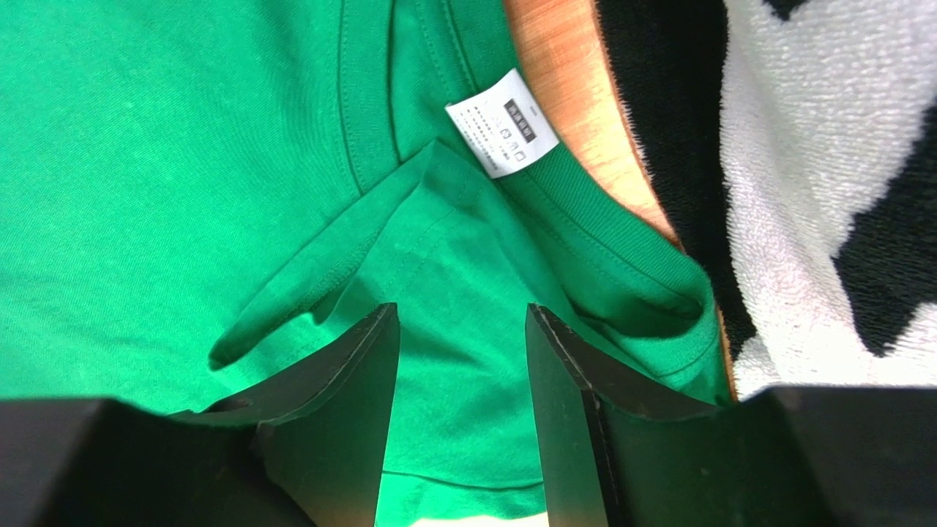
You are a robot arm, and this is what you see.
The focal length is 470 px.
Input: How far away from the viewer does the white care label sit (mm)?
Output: About 164 millimeters
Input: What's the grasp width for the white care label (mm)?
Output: About 28 millimeters
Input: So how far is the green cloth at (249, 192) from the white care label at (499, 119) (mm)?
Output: About 110 millimeters
